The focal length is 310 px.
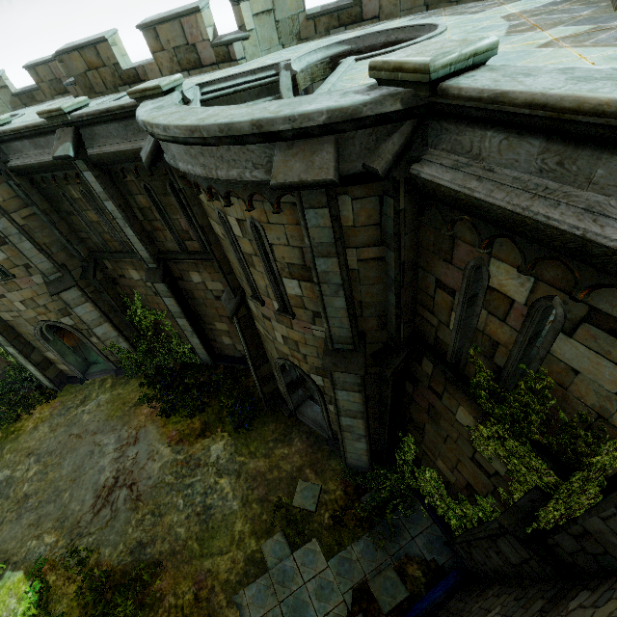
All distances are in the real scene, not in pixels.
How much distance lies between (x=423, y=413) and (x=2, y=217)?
14561 millimetres

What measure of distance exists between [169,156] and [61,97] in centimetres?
1538

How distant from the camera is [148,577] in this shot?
9.21 m

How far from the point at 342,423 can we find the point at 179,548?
22.2ft

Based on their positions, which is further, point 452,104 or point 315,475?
point 315,475

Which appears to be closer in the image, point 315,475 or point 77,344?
point 315,475

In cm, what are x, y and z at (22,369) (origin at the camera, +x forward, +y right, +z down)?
(1592, -1475, 316)

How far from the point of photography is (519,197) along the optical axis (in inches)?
119

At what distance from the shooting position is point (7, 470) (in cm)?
1302

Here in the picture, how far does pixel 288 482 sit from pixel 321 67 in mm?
12783

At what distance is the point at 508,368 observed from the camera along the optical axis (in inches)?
179

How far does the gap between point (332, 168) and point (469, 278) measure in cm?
247

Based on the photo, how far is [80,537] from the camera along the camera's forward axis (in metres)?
10.4

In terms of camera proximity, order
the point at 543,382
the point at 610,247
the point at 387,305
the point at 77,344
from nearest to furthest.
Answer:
the point at 610,247, the point at 543,382, the point at 387,305, the point at 77,344

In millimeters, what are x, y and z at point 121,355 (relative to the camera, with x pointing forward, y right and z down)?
(14484, -8759, 2195)

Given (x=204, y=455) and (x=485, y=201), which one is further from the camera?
(x=204, y=455)

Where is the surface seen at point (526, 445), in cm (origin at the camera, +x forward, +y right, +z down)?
(473, 335, 211)

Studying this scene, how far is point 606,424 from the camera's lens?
11.8 ft

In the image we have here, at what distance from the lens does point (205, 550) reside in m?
9.66

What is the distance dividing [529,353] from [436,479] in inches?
200

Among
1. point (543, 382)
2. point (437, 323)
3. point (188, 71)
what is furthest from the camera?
point (188, 71)

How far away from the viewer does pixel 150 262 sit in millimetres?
11297

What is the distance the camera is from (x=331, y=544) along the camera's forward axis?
29.8 feet
